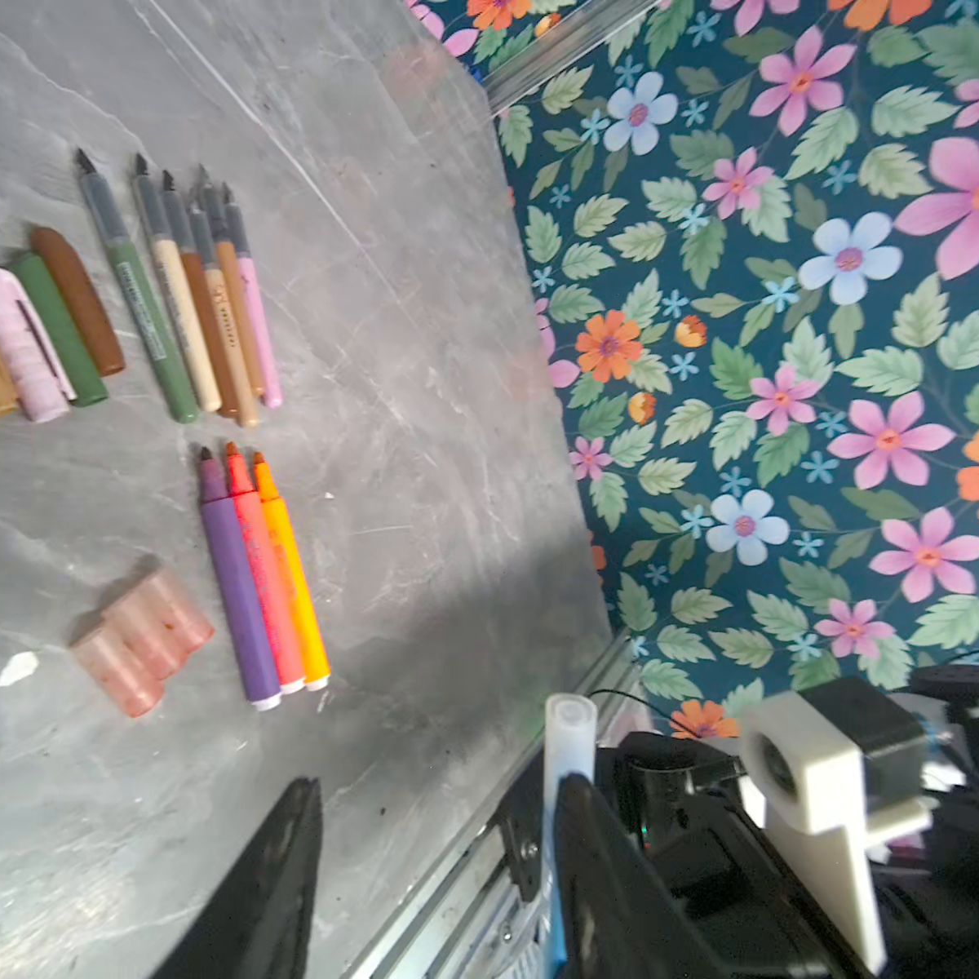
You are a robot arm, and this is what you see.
**Question:** With respect to the pink pen at (232,212), does a leftward slide of the gripper in the camera image move it away from it or toward it?
**Answer:** toward it

**Question:** If you pan a magnifier upward starting at the photo's bottom edge, which of the red pen at (249,507) or the pink pen at (232,212) does it pass over first?
**Answer:** the red pen

**Question:** Suppose the picture is drawn on a screen starting at its bottom row. Which shows up first, the red pen at (249,507) or the pink pen at (232,212)?
**Answer:** the red pen

